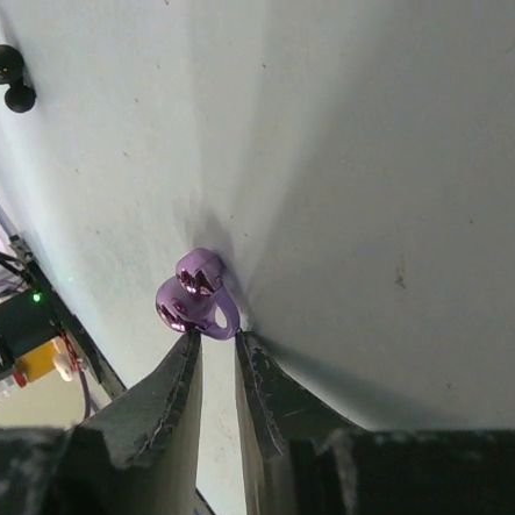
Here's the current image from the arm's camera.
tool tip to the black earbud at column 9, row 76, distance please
0.141 m
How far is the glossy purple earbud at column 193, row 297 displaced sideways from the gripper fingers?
0.008 m to the left
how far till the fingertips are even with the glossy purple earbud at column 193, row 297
0.008 m
